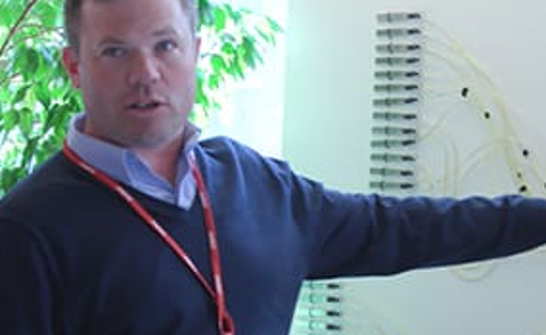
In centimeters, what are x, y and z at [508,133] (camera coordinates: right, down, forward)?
(72, -10, 370)

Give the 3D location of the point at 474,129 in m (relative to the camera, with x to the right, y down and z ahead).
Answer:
(0.62, -0.12, 3.76)

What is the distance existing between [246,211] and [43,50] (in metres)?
1.28

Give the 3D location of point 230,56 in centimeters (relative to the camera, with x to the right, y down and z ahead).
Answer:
(-13, -34, 372)

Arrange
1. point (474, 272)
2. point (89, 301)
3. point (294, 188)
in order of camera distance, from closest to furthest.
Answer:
point (89, 301), point (294, 188), point (474, 272)

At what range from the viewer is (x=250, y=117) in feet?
14.1

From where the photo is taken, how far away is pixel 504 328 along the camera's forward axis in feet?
11.9

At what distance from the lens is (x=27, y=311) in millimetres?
1758

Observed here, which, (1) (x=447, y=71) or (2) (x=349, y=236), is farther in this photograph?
(1) (x=447, y=71)

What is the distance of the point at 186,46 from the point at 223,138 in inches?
7.7

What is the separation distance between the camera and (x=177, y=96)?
2.03 meters

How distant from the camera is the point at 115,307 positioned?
1819 millimetres

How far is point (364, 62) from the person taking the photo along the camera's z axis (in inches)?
155

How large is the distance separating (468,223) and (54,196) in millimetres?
819

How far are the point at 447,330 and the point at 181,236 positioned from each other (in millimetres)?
1950

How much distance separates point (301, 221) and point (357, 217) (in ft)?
0.46

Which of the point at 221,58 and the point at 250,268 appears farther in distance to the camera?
the point at 221,58

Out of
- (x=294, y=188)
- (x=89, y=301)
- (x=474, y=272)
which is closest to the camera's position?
(x=89, y=301)

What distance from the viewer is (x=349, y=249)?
7.37ft

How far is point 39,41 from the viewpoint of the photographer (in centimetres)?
334

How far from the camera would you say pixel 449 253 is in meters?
2.29

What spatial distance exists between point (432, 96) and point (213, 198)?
6.31 feet
